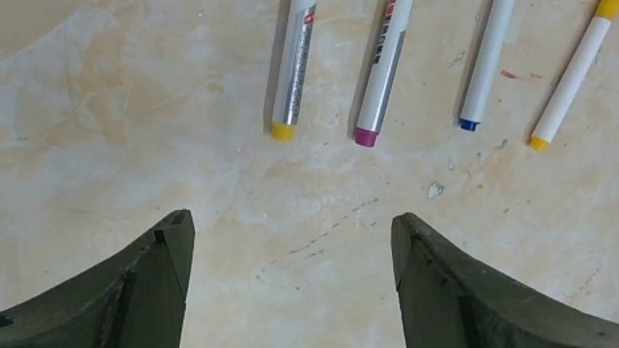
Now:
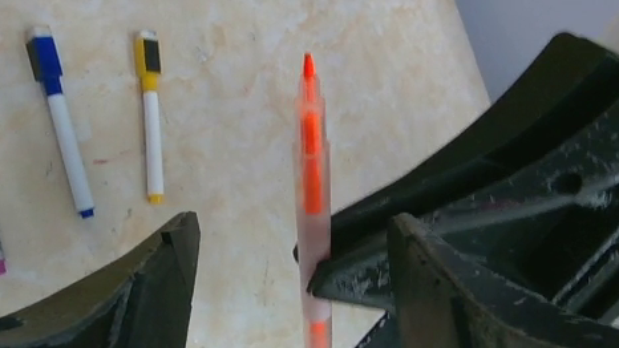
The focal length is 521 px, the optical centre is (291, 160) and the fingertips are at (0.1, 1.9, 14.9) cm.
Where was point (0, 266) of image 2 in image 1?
[372, 138]
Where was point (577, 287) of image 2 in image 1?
out of view
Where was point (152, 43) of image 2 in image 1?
out of view
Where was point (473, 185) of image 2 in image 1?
out of view
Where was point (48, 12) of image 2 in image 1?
out of view
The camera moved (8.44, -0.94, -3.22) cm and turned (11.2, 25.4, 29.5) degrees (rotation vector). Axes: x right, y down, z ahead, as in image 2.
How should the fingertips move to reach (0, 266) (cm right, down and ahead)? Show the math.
Same point in image 1: (372, 138)
Lens distortion: small
Corrected for the turn = (372, 138) rotated by (-11.2, -25.4, -29.5) degrees = (150, 261)
Parallax in x = 150 - 0 = 150 px
Pixels from centre = 150 - 291 = -141 px
Depth = (focal length × move right - pixels from centre × move ahead) / parallax = (521 × 8.44 - (-141) × (-3.22)) / 150 = (4397.24 - 454.02) / 150 = 3943.22 / 150 = 26.3 cm
Right of the camera = (x - centre x) × depth / focal length = (0 - 291) × 26.3 / 521 = -14.7 cm
Down from the camera = (y - centre y) × depth / focal length = (266 - 160) × 26.3 / 521 = 5.4 cm
From the fingertips = (right, down, depth) - fingertips = (-14.7, 5.4, 26.3) - (0.1, 1.9, 14.9) = (-14.8, 3.5, 11.4) cm
If I closed now, would that point be between the fingertips? no
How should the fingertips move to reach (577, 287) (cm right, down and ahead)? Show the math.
Same point in image 1: out of view, so can't triangulate
Estimated depth ≈ 16.6 cm
Right of the camera = (x - centre x) × depth / focal length = (577 - 291) × 16.6 / 521 = 9.1 cm
Down from the camera = (y - centre y) × depth / focal length = (287 - 160) × 16.6 / 521 = 4.0 cm
From the fingertips = (right, down, depth) - fingertips = (9.1, 4.0, 16.6) - (0.1, 1.9, 14.9) = (9.0, 2.1, 1.7) cm
If I closed now, would that point be between the fingertips? no
